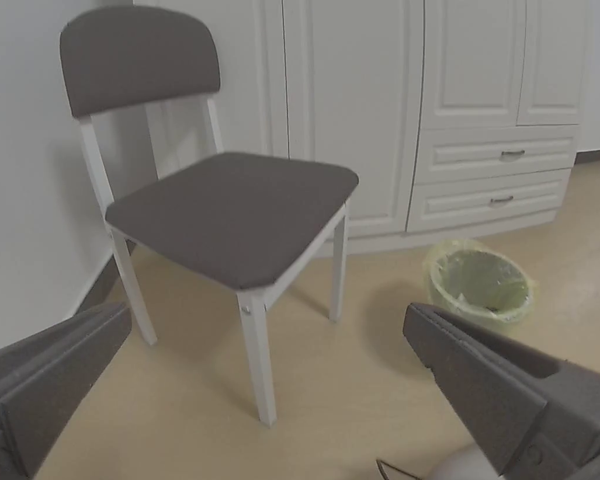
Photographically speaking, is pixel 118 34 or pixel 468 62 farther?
pixel 468 62

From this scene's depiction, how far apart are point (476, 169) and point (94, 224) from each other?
1256 millimetres

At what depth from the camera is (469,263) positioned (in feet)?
2.34

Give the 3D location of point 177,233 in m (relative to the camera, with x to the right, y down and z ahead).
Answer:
(-0.178, -0.004, 0.427)

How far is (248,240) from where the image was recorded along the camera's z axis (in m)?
0.41

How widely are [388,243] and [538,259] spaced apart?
58.4cm

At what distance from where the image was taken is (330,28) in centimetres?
65.7

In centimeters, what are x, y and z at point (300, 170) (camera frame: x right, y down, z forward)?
(0.2, -14.2, 61.9)

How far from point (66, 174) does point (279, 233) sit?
25.51 inches

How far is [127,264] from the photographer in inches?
23.49

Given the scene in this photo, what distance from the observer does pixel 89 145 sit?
1.468 ft

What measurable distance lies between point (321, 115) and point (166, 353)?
75.8 cm

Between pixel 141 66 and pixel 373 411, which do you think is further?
pixel 373 411

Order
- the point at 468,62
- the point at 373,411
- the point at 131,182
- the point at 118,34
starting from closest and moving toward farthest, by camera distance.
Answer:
the point at 118,34, the point at 373,411, the point at 468,62, the point at 131,182

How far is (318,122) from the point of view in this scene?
0.80 meters

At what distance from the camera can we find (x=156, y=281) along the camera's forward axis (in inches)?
38.04

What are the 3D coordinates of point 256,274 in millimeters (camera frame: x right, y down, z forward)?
(-51, 41, 366)

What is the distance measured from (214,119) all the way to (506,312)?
78.3 centimetres

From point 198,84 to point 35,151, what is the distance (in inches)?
16.82

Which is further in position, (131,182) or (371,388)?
(131,182)

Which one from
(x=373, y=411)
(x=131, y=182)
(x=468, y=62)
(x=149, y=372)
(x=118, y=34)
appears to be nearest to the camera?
(x=118, y=34)

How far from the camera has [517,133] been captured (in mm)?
903

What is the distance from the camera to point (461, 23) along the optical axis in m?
0.68
